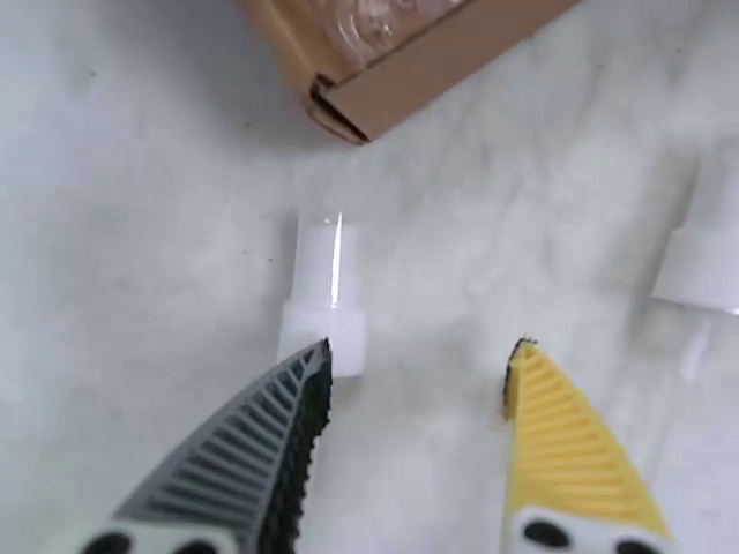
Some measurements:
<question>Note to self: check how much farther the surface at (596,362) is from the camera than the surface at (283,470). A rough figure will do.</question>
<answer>2 inches</answer>
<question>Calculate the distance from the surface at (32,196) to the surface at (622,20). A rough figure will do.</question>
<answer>8 inches</answer>
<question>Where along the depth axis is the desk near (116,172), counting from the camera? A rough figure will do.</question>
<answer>7 inches</answer>
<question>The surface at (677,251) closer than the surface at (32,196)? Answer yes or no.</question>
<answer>yes</answer>
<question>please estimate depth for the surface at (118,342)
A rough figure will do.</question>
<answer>7 inches</answer>
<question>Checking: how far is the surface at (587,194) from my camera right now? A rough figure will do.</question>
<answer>6 inches</answer>
